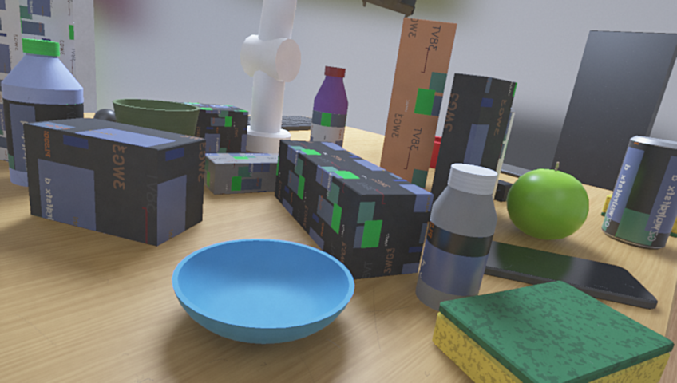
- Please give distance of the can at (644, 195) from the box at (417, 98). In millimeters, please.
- 277 mm
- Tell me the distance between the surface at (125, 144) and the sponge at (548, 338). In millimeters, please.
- 307 mm
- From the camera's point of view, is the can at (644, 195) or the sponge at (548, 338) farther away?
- The can
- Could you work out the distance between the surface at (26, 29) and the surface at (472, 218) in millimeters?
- 483 mm
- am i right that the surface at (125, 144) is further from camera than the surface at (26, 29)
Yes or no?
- No
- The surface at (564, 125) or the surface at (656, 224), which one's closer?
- The surface at (656, 224)
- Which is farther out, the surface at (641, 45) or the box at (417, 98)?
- The surface at (641, 45)
